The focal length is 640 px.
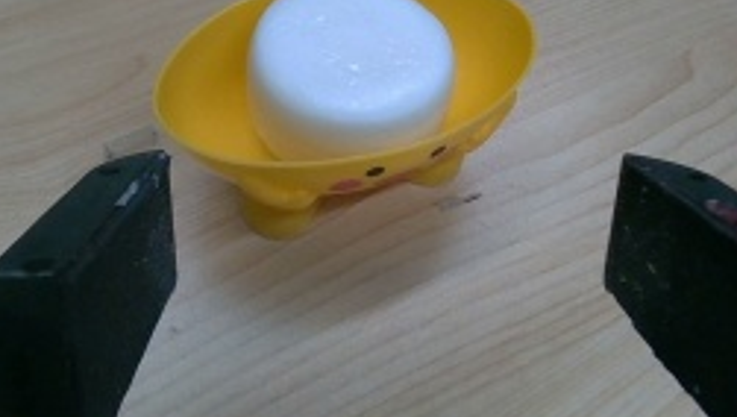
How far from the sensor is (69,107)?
0.791 ft

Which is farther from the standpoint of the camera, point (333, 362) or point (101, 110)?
point (101, 110)

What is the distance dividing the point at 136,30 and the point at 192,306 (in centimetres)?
12.8

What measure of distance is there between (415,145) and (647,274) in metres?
0.099

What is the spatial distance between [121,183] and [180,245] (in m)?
0.142

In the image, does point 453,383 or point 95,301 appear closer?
point 95,301

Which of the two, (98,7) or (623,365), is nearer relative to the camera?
(623,365)

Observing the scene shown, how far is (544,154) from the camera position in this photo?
259 millimetres

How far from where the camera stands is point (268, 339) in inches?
8.23

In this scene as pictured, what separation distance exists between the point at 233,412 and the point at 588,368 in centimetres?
11.6

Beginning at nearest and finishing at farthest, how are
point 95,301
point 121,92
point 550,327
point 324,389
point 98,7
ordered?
point 95,301
point 324,389
point 550,327
point 121,92
point 98,7

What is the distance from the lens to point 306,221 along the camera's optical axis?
22.6cm

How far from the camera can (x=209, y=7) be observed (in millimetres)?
275

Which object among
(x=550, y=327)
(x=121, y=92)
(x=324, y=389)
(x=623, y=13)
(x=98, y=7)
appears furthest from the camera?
(x=623, y=13)

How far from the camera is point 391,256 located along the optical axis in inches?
9.02

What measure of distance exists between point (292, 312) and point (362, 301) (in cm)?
2.4

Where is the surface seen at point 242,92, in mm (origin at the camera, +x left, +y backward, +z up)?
(43, -213, 40)

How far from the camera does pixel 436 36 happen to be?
19.6 centimetres

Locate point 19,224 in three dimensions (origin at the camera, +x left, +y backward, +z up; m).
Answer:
(0.122, -0.215, -0.006)

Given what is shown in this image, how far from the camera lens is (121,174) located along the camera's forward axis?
85 millimetres

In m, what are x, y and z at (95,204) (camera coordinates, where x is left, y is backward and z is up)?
(0.034, -0.078, 0.001)

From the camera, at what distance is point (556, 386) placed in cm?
21.5

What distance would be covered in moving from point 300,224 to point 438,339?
60 millimetres
